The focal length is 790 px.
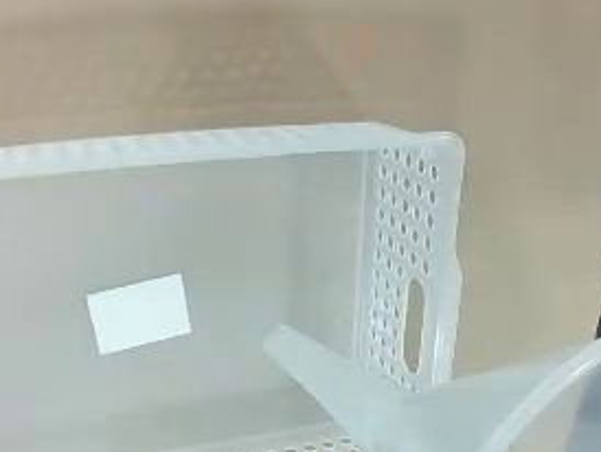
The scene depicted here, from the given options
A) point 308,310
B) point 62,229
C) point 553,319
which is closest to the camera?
point 62,229

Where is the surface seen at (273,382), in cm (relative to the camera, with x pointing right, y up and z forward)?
(-1.6, -9.0, 45.1)

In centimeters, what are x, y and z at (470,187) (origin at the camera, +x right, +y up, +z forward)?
(9.8, 2.3, 45.3)

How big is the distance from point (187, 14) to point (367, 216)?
0.486 feet

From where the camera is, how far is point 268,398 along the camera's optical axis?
0.454 metres

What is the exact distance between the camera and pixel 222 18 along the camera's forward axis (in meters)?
0.377

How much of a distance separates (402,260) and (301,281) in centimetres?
6.1

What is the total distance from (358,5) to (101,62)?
132 mm

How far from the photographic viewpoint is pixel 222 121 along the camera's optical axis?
1.291ft

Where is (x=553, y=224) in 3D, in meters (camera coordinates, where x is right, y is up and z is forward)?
(0.159, 0.003, 0.482)

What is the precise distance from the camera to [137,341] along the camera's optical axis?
416 millimetres

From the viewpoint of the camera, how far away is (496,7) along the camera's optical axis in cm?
42.0

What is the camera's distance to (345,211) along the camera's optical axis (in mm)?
432

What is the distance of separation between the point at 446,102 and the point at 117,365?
230 millimetres

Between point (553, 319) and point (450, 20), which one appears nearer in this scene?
point (450, 20)

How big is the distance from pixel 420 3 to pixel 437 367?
18.9 cm

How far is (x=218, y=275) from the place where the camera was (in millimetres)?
419

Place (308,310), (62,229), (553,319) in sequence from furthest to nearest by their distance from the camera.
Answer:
(553,319) > (308,310) > (62,229)

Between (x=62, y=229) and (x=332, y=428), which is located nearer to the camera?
(x=62, y=229)

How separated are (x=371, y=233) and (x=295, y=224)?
0.045m

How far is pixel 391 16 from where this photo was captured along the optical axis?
1.323 feet

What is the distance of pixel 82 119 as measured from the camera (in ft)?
1.212
